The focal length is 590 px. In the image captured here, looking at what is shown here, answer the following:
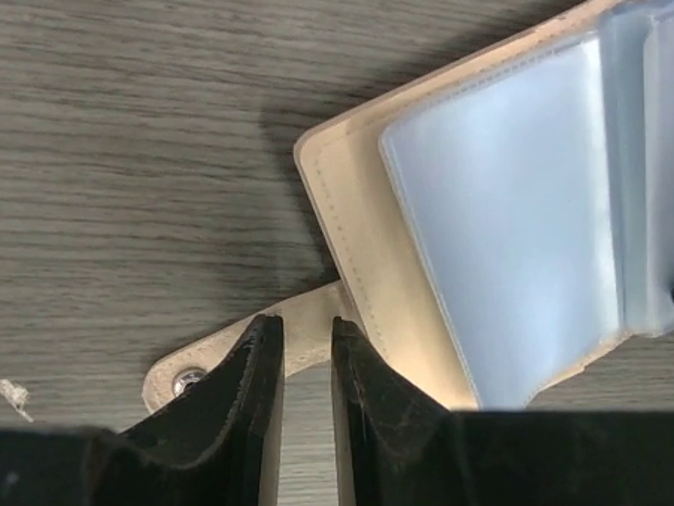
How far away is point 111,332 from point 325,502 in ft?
0.30

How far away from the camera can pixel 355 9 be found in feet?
0.41

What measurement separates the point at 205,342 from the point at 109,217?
1.58 inches

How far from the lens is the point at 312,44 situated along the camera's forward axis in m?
0.13

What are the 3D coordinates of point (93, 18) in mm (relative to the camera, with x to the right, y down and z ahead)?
(-48, -46, 113)

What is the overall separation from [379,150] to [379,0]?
3.2 cm

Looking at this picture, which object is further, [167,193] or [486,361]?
[486,361]

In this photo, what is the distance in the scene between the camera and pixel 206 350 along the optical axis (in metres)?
0.15

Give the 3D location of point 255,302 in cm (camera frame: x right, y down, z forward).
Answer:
(-2.1, 1.2, 14.8)

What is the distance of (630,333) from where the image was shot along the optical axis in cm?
17.3

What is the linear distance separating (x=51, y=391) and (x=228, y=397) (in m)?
0.08

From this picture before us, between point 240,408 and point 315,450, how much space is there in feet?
0.31

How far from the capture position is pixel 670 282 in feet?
0.53

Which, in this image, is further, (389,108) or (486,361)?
(486,361)

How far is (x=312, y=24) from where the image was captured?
12.4 centimetres

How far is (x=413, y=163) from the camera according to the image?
5.04 inches

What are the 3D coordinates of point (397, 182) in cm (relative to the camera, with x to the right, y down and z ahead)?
(1.3, -1.5, 12.8)

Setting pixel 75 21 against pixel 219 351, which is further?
pixel 219 351

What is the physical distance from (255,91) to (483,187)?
2.19 inches

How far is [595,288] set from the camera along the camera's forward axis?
159mm

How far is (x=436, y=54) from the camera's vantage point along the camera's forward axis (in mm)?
133
